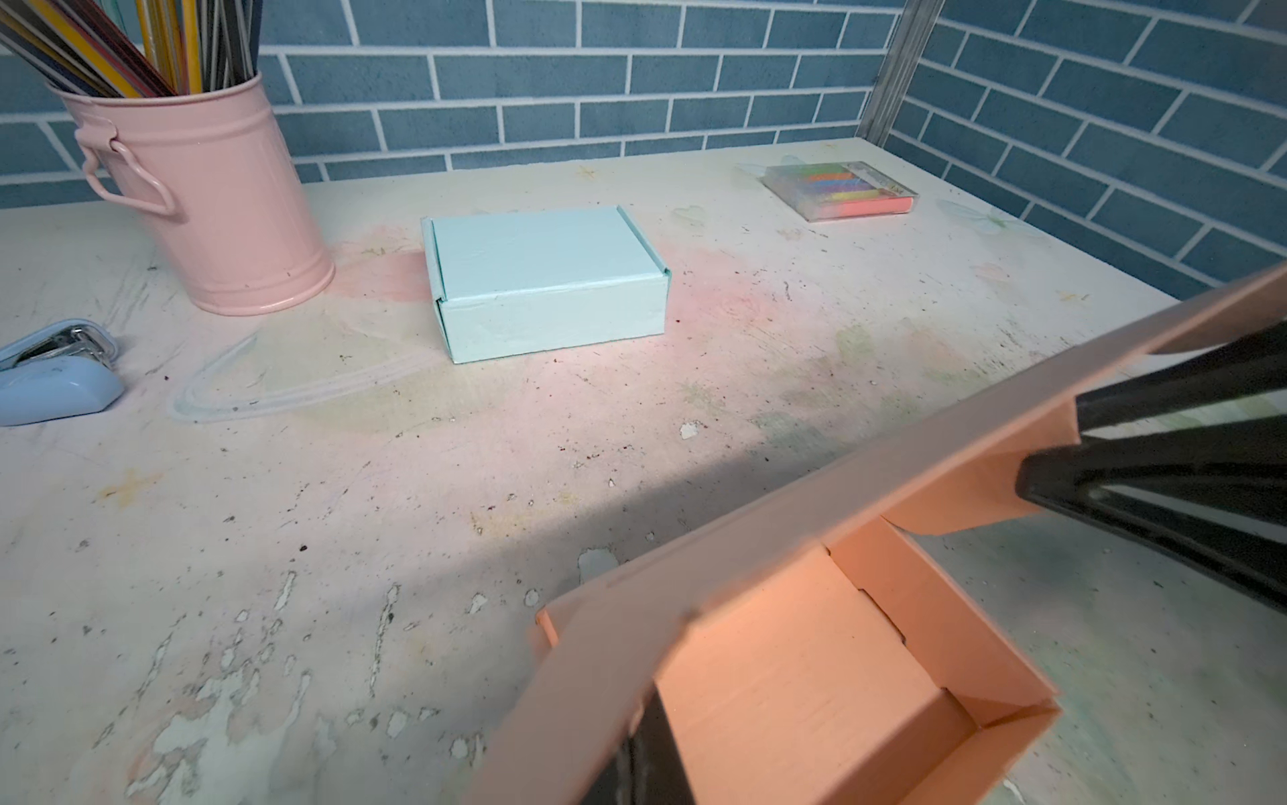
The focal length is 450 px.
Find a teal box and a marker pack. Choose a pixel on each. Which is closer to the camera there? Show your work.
Teal box: pixel (543, 265), depth ≈ 30.1 cm
Marker pack: pixel (843, 192), depth ≈ 50.3 cm
Comparison: 30.1 < 50.3
Closer: teal box
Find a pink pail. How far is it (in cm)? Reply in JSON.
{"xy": [230, 208], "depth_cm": 27.1}
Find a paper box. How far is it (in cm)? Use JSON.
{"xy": [802, 696], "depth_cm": 18.6}
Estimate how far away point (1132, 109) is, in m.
0.490
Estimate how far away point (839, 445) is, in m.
0.280
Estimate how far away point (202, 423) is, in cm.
25.2
